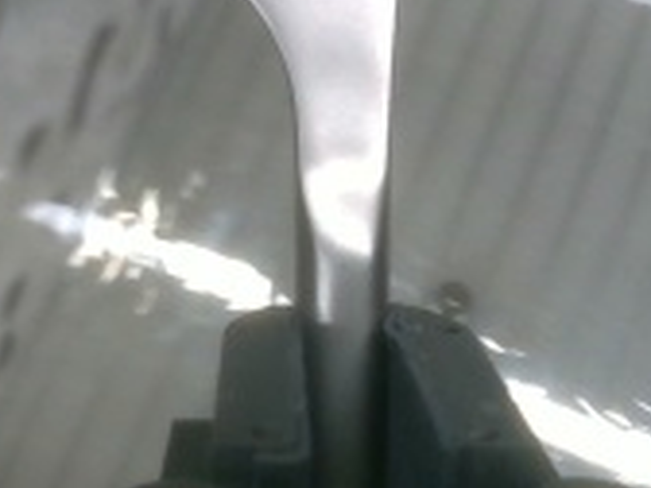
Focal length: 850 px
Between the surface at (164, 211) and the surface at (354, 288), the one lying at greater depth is the surface at (164, 211).
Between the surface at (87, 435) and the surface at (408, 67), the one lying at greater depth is the surface at (408, 67).
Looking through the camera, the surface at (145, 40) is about 17 cm away.
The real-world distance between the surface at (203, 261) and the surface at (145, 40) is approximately 4 cm.
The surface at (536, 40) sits 18 cm from the camera.
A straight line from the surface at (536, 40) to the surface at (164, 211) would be 9 cm long.
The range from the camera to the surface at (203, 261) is 17 cm.
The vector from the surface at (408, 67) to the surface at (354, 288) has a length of 10 cm.
